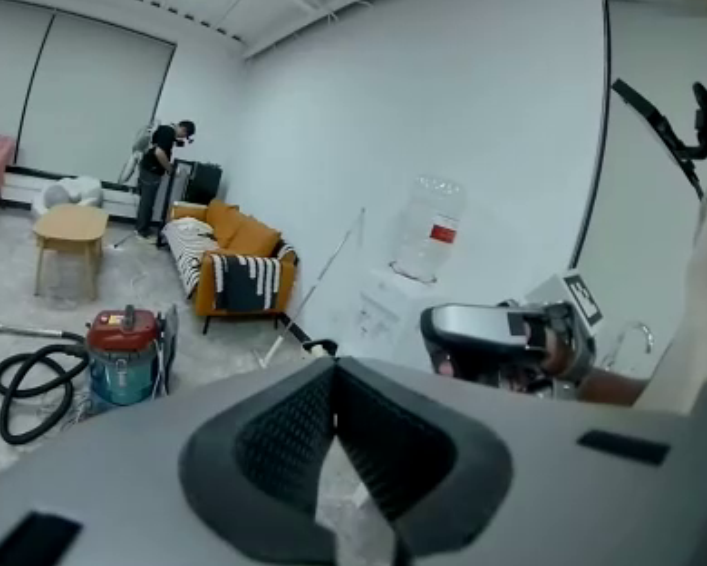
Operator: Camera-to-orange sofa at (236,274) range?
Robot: Around 1.66 metres.
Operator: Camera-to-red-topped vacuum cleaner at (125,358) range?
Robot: Around 0.86 metres.
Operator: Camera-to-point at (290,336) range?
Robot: Around 2.11 metres.
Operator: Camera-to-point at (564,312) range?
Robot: Around 0.21 metres.
